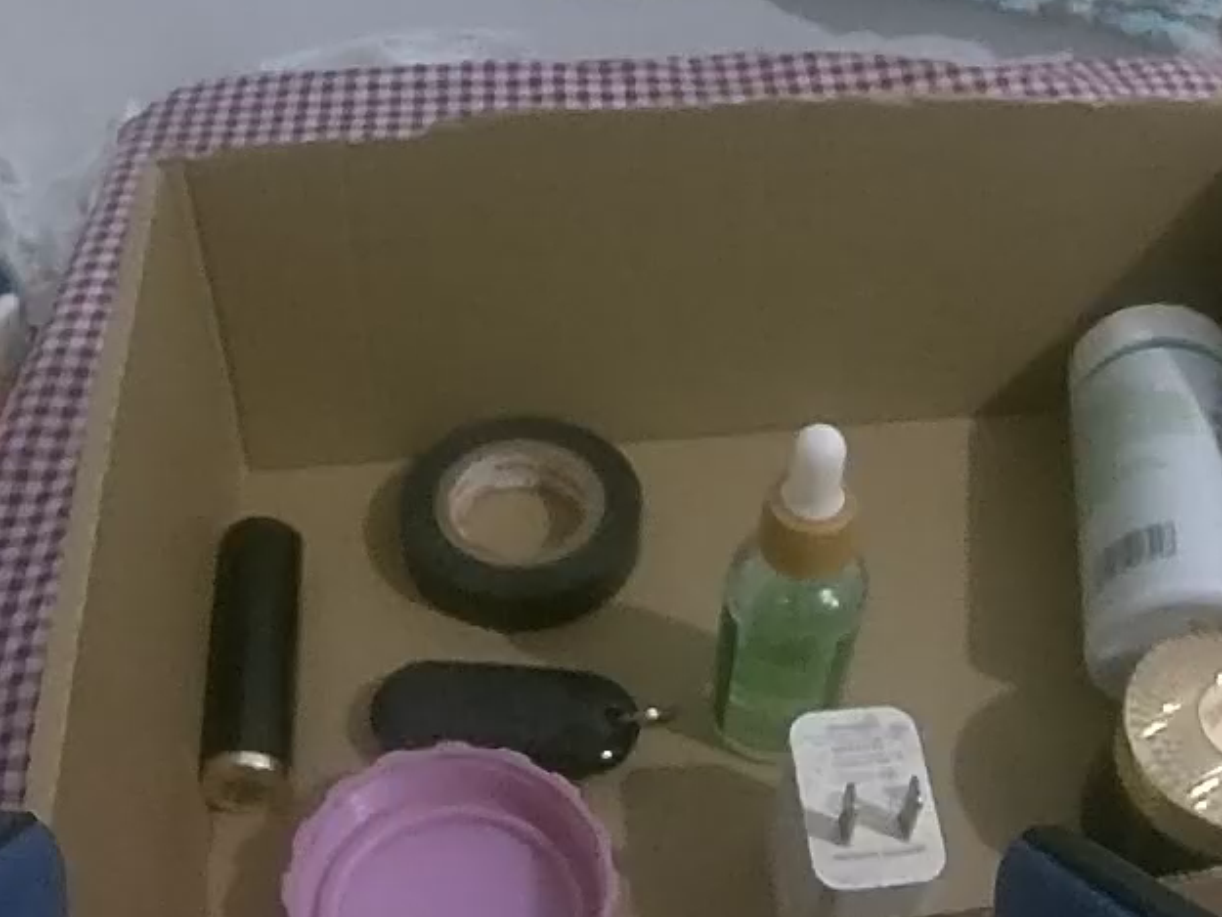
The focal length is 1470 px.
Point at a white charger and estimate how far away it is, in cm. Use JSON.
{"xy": [871, 818], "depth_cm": 27.6}
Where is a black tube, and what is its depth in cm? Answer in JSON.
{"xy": [255, 661], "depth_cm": 33.8}
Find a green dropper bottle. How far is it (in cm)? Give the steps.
Position in the image: (792, 622)
Edges: (727, 580), (865, 605)
Span in the image = sqrt((865 - 727)**2 + (605 - 580)**2) = 140 px
Physical span ~ 3.0 cm
Distance from the camera = focal length * physical span / span in the image = 1470 * 3.0 / 140 = 31.5 cm
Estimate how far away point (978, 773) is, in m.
0.332
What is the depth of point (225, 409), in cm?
38.5
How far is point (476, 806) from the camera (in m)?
0.314
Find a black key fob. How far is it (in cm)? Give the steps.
Position in the image: (499, 720)
Edges: (367, 700), (642, 734)
Span in the image = sqrt((642 - 367)**2 + (734 - 700)**2) = 277 px
Physical span ~ 6.5 cm
Distance from the camera = focal length * physical span / span in the image = 1470 * 6.5 / 277 = 34.5 cm
